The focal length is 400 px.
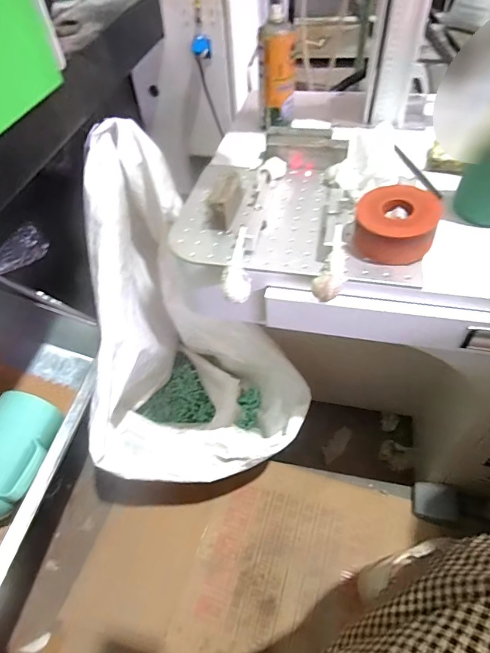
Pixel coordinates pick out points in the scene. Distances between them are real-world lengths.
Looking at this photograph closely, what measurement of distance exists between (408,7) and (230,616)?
107.1cm

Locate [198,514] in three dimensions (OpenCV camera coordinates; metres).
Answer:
(-0.100, 0.404, 0.861)

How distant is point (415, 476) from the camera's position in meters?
0.941

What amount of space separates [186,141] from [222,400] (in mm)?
967

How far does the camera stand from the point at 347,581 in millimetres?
758

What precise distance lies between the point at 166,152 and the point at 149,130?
0.289ft

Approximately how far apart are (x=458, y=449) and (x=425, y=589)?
0.362 metres

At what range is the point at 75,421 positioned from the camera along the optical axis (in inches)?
29.44

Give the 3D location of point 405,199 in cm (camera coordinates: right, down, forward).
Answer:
(19.7, -15.6, 49.3)

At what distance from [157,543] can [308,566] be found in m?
0.308

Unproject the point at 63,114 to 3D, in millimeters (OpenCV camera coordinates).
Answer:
(-332, -389, 733)

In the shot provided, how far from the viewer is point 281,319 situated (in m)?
0.549

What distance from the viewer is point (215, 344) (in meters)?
0.923

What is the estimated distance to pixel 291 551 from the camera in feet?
2.645

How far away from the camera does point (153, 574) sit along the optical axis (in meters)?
0.799

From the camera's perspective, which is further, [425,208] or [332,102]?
[332,102]

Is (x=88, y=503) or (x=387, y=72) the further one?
(x=88, y=503)

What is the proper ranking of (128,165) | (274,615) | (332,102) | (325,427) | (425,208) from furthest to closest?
(325,427)
(128,165)
(332,102)
(274,615)
(425,208)

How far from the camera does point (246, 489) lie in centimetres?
88.4

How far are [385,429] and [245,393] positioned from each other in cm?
39.8

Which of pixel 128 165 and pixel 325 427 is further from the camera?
pixel 325 427

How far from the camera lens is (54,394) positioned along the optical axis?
0.935 metres

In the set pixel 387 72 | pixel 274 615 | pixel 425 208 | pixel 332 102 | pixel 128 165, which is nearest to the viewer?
pixel 425 208
